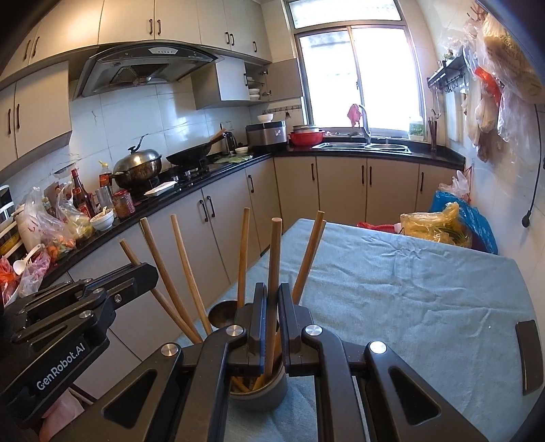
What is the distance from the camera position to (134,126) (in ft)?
3.463

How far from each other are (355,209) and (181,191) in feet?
3.854

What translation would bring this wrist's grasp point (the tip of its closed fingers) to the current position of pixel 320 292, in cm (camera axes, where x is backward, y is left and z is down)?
(-23.0, -9.1, 6.9)

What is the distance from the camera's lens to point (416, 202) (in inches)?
45.07

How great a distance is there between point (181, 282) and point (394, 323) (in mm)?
1018

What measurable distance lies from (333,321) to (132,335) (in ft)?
3.170

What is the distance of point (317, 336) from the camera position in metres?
0.075

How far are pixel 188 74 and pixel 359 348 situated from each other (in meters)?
1.728

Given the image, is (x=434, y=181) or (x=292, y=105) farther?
(x=292, y=105)

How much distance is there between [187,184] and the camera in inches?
39.76

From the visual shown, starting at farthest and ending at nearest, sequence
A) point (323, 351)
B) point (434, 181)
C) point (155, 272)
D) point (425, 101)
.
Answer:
point (425, 101)
point (434, 181)
point (155, 272)
point (323, 351)

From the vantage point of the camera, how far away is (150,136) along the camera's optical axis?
118.5 centimetres

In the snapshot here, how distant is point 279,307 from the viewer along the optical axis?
0.101m

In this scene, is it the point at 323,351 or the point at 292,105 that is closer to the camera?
the point at 323,351

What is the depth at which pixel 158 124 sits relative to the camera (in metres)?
1.210

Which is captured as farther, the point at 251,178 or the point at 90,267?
the point at 251,178

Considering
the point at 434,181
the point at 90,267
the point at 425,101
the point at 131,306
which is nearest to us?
the point at 90,267

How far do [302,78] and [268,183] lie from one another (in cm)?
118.6

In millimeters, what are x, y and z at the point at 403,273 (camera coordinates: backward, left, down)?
(-354, -271, 80)

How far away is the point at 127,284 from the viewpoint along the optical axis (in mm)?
105

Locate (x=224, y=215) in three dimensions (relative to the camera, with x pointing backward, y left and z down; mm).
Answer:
(-1240, 269, -115)

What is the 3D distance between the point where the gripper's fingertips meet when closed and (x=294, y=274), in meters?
0.288

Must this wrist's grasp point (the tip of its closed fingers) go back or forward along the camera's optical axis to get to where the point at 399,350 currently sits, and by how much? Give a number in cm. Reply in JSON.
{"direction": "forward", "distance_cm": 9.4}

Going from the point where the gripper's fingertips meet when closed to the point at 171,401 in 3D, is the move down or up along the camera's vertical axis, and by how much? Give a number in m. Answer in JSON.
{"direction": "down", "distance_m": 0.018}

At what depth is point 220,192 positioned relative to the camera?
3.846 ft

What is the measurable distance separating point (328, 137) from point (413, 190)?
95.2 cm

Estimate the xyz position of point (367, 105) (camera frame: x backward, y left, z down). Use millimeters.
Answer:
(-1489, -901, -1182)
